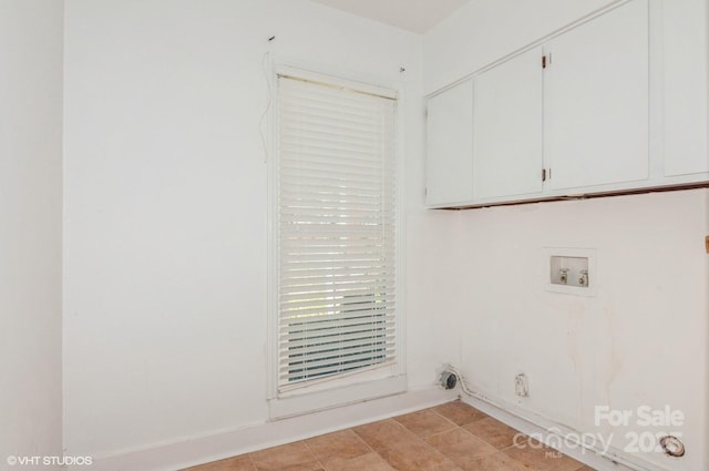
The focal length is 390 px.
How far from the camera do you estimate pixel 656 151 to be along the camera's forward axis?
156cm

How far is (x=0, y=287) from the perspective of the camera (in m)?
1.09

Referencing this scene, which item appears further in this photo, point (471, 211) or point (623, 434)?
point (471, 211)

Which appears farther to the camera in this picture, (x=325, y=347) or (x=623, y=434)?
(x=325, y=347)

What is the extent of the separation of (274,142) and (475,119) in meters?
1.25

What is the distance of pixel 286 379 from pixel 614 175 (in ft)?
6.71

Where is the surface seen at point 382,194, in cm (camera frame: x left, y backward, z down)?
(-20, -271, -29)

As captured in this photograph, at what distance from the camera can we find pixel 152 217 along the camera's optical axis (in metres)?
2.05

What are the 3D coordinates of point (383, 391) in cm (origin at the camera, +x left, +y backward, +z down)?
(-20, -266, 107)

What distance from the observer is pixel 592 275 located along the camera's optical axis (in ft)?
6.87

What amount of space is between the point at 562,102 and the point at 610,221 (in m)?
0.67

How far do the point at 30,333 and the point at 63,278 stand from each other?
54 centimetres

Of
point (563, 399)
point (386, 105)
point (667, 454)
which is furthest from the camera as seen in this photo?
point (386, 105)

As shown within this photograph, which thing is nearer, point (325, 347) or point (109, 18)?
point (109, 18)

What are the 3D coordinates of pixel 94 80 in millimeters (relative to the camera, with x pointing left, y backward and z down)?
(1290, -1931, -770)

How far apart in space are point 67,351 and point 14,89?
125 centimetres

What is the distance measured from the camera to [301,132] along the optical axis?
2.44 m

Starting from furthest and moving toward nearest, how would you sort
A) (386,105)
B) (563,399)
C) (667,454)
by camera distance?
(386,105) > (563,399) > (667,454)

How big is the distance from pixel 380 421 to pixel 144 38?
8.75 feet

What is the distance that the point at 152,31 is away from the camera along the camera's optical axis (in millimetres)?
2051

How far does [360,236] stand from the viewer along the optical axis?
2609 millimetres

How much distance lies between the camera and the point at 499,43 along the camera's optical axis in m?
2.26

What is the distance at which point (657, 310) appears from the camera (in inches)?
72.4
